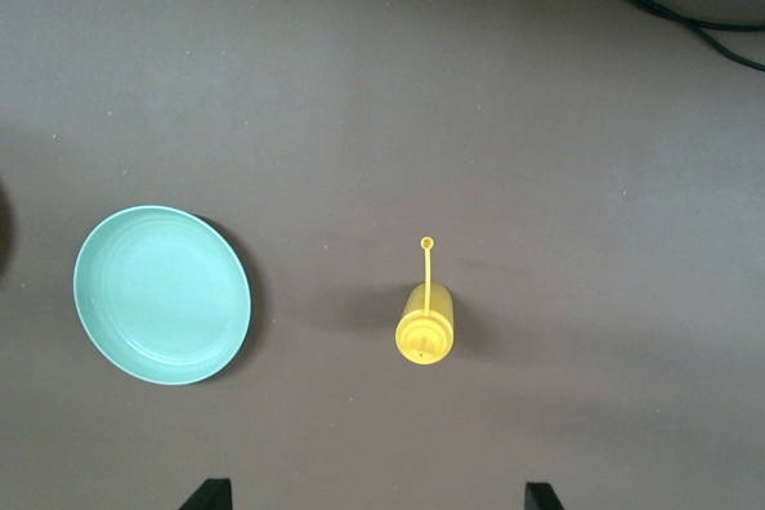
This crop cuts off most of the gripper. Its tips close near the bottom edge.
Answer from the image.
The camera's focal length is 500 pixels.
Image up/down needed from the gripper's centerline for the yellow squeeze bottle - Up
the yellow squeeze bottle horizontal offset from tool tip - Right: 2.1 centimeters
the yellow squeeze bottle distance along gripper axis - 23.6 centimeters
